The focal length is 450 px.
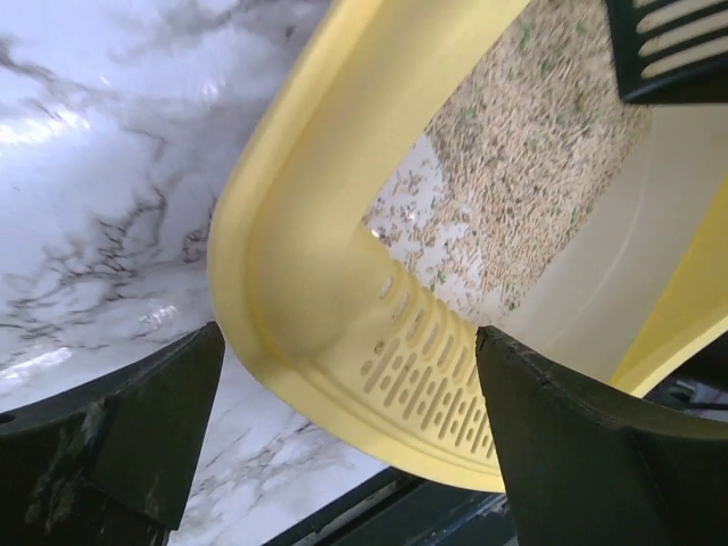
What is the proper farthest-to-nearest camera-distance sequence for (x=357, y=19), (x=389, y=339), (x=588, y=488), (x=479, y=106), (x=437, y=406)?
(x=479, y=106), (x=437, y=406), (x=389, y=339), (x=357, y=19), (x=588, y=488)

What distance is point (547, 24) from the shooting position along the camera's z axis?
0.27 meters

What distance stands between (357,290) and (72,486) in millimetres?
106

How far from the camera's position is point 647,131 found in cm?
35.4

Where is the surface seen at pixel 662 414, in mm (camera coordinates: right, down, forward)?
(50, 23, 75)

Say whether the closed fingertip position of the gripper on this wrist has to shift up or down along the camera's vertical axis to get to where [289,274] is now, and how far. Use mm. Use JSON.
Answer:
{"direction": "up", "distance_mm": 20}

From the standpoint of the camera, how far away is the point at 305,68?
0.14 m

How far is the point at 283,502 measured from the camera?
28.5 cm

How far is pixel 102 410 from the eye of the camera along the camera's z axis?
3.28 inches

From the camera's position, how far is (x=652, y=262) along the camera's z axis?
12.44 inches

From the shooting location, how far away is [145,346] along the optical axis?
22.2cm

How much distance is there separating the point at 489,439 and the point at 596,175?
233 millimetres

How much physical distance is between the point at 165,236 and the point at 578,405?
19.7 cm

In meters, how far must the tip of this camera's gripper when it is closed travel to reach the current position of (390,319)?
0.04

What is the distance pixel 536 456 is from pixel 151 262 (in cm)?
19.0

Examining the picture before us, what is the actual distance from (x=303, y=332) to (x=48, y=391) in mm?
141

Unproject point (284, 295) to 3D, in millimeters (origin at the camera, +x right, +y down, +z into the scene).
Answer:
(-27, 5, 147)

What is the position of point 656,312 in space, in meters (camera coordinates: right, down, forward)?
(0.193, 0.022, 0.293)

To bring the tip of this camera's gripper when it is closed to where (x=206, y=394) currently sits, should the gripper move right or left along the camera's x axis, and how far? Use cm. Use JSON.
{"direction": "left", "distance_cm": 4.3}

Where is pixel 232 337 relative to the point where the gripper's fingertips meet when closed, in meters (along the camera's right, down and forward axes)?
(-0.041, 0.002, 0.008)

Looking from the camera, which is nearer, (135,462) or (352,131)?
(135,462)

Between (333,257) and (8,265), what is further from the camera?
(8,265)

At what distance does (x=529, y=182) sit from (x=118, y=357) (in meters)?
0.28

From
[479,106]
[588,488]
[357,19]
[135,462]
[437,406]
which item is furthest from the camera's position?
[479,106]

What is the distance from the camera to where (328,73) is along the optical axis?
13.9 centimetres

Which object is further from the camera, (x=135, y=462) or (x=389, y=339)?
(x=389, y=339)

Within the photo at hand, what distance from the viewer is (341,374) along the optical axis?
170 millimetres
